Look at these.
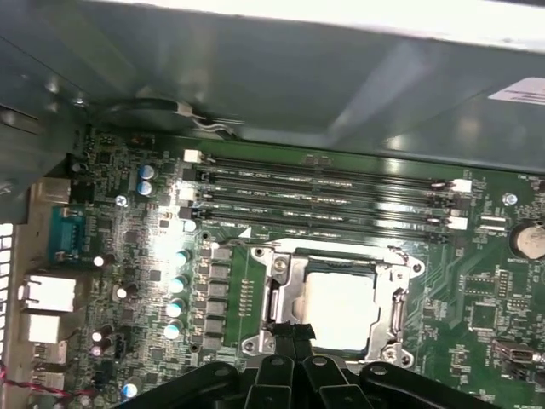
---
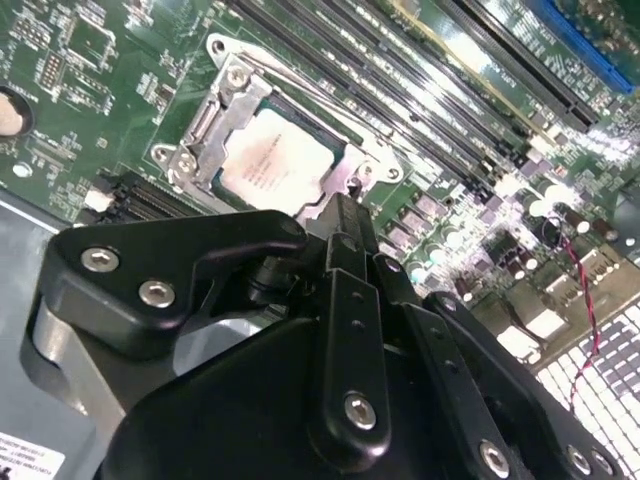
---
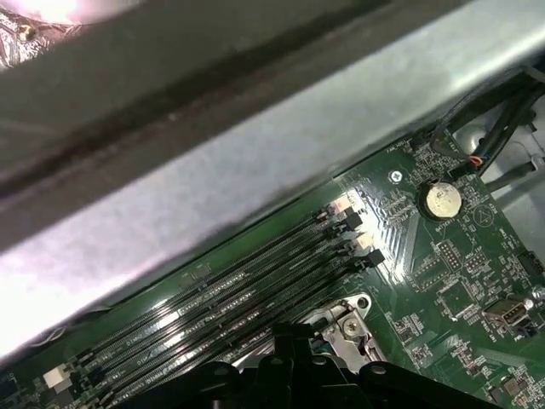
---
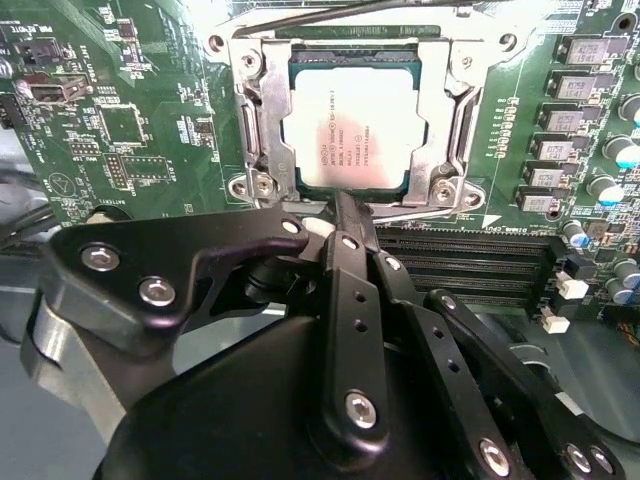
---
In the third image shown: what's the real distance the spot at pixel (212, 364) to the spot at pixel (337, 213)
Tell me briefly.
~9.0 cm
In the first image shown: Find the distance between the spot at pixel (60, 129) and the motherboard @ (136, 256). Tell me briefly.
roughly 8.5 cm
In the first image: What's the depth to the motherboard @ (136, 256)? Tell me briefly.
Maybe 19.8 cm.
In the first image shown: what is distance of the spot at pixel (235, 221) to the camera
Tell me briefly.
It's 19.9 cm away.
